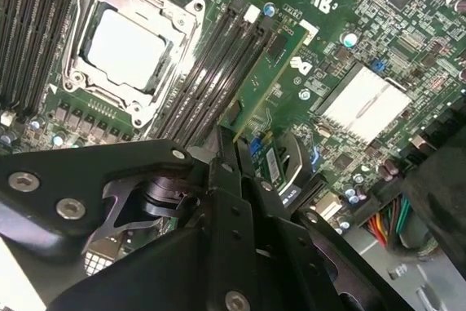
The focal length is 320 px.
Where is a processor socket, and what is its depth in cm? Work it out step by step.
Position in the image: (128, 46)
Edge pixels: (70, 28), (186, 69)
Size in the image = √((186 - 70)² + (69 - 28)²) = 123 px
True size ≈ 8.1 cm
Depth = focal length × true size / size in the image = 320 × 8.1 / 123 = 21.1 cm
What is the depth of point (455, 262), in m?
0.178
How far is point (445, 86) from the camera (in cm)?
21.8
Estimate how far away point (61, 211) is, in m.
0.072
